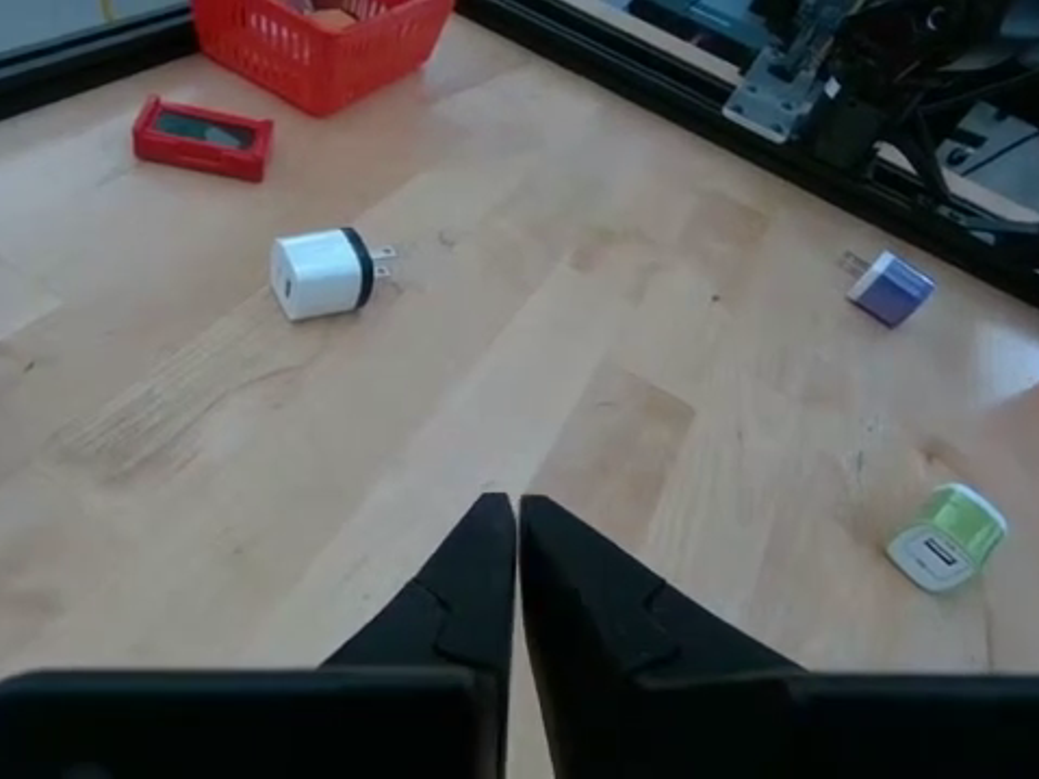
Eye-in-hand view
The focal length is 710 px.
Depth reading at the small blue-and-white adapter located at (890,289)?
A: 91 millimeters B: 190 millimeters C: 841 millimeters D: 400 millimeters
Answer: D: 400 millimeters
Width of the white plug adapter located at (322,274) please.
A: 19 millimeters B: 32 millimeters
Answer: B: 32 millimeters
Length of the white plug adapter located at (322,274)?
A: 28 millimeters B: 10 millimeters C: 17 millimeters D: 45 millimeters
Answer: D: 45 millimeters
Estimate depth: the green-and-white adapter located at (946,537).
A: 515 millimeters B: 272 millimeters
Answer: B: 272 millimeters
